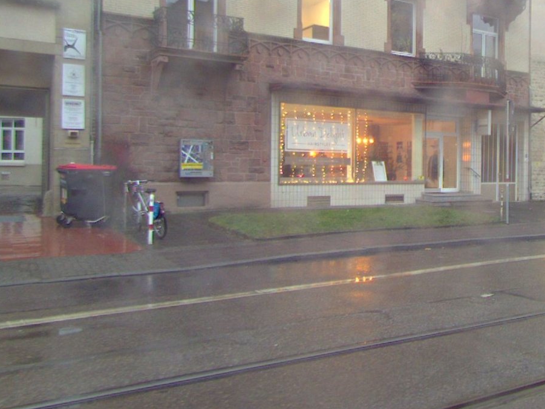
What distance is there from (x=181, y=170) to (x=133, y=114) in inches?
75.1

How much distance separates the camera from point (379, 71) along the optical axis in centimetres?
1993

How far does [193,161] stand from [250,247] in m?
6.54

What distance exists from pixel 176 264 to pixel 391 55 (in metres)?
11.7

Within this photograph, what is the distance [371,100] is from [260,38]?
4.36 m

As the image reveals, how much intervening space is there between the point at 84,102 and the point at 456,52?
41.8ft

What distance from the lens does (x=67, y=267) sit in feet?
30.5

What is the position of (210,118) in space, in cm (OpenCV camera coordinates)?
(-171, -237, 1754)

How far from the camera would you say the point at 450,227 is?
13661mm

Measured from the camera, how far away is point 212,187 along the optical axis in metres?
17.7

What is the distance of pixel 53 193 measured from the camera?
15.8 meters

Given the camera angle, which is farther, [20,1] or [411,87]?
[411,87]

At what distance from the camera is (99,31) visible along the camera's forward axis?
1620cm

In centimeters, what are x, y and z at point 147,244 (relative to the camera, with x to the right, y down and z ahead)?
(-219, 68, 1144)

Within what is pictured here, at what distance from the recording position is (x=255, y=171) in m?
18.2

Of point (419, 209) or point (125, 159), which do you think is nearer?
point (125, 159)

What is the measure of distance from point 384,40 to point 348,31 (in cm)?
144

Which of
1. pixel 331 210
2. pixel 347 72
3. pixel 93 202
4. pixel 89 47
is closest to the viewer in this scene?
pixel 93 202

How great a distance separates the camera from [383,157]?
79.3 feet

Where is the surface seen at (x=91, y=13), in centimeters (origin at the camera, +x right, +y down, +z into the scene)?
(-461, -476, 1618)

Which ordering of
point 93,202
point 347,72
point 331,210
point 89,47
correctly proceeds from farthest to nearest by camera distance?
1. point 347,72
2. point 89,47
3. point 331,210
4. point 93,202

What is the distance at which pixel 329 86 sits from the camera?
1808 centimetres

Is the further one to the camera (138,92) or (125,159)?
(138,92)
